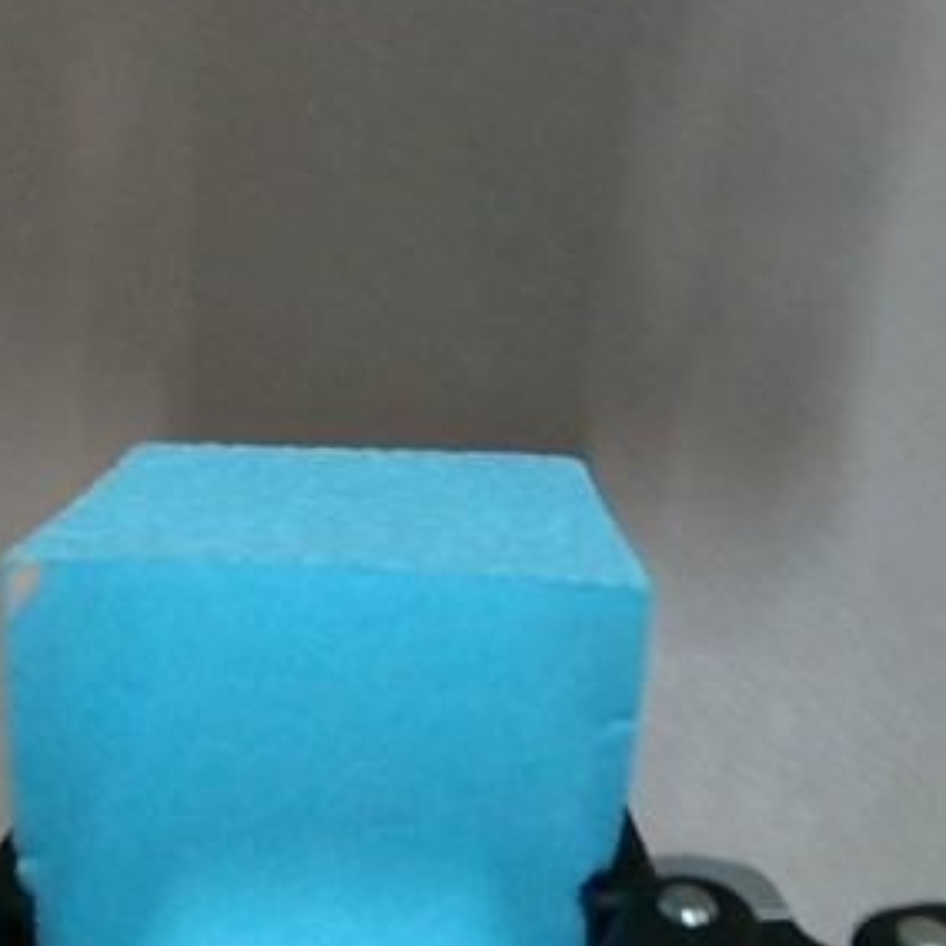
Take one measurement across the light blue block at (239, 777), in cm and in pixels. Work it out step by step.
Actual size ≈ 5.5 cm
Edge pixels: (15, 777), (626, 777)
Size in the image = 626 − 15 = 611 px
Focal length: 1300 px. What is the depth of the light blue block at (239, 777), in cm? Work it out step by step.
Depth = focal length × actual size ÷ size in the image = 1300 × 5.5 ÷ 611 = 11.7 cm
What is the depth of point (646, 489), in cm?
19.2
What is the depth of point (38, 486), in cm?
20.5
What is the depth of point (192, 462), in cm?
16.2
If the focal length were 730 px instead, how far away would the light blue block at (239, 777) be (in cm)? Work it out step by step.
Depth = focal length × actual size ÷ size in the image = 730 × 5.5 ÷ 611 = 6.6 cm
